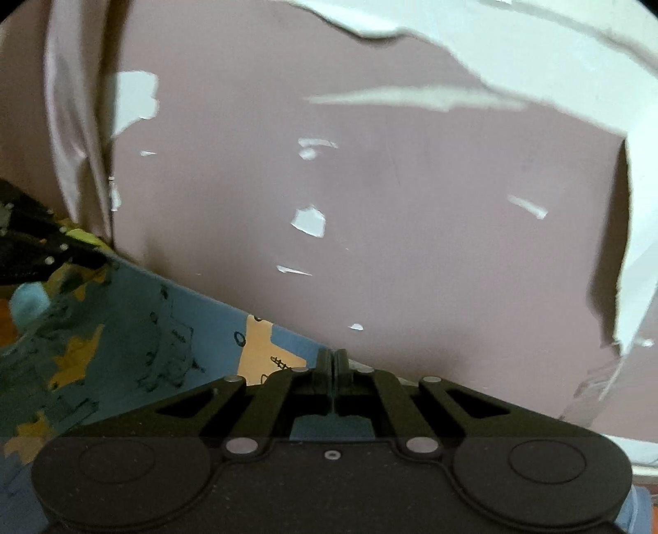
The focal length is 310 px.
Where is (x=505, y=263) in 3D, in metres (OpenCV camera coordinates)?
(0.115, -0.012, 0.183)

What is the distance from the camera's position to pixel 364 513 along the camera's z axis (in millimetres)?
38

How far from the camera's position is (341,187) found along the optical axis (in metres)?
0.210

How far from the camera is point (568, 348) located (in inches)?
7.25

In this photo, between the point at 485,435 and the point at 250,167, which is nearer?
the point at 485,435

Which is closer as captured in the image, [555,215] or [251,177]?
[555,215]

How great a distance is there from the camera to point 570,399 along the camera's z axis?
0.659ft

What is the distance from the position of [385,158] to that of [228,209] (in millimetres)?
152

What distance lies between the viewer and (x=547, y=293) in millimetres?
176

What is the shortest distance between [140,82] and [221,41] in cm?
13.1

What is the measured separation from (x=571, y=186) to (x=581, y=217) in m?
0.021

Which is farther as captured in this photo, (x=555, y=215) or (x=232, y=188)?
(x=232, y=188)

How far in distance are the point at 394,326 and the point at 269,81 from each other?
0.217 m

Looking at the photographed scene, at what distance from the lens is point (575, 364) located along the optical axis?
0.611 ft

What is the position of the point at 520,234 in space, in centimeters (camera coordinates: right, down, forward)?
(11.9, -3.1, 16.9)

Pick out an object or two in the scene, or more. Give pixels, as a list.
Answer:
- pants (136,329)

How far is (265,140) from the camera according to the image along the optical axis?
214 mm

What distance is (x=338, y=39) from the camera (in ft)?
0.505
